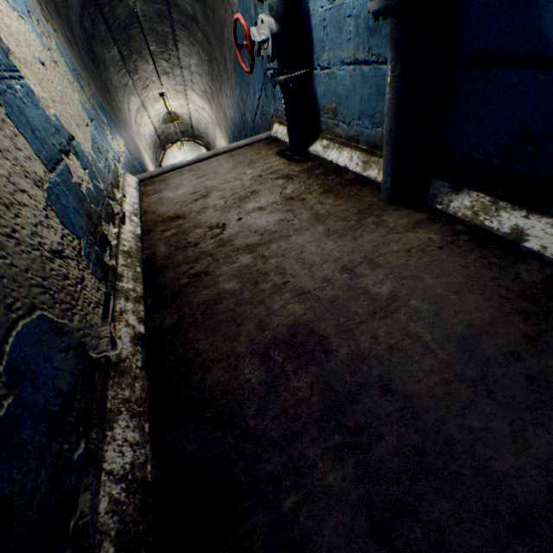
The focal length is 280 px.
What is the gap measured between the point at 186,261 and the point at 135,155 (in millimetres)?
3725

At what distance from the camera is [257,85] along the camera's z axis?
314cm

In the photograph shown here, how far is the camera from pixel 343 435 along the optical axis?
29.9 inches

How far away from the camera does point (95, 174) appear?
1.79 m

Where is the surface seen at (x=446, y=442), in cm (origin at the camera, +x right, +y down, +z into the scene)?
(43, 42, 70)

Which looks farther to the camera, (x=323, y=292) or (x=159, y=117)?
(x=159, y=117)

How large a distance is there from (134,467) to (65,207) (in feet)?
3.39

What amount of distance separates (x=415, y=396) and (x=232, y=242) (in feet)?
3.91

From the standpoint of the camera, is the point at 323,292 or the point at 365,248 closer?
the point at 323,292

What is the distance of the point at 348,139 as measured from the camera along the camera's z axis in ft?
6.60

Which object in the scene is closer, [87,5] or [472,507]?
[472,507]

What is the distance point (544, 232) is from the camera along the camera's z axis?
3.45 feet

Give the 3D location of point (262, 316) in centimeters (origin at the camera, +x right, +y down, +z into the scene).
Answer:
(-6, 17, 115)

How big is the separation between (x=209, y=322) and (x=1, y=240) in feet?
2.28

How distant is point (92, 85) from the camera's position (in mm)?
3170

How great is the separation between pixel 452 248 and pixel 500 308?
1.16ft

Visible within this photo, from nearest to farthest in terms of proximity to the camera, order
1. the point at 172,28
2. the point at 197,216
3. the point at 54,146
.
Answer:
1. the point at 54,146
2. the point at 197,216
3. the point at 172,28

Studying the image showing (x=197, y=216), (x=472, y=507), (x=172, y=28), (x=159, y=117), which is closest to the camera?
(x=472, y=507)

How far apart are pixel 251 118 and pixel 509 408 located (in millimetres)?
4083

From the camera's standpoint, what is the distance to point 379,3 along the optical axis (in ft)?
3.41

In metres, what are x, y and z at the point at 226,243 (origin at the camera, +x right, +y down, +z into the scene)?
(-0.29, -0.20, 1.64)

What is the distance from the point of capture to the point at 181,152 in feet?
34.6

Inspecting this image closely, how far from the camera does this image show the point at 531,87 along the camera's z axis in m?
0.96
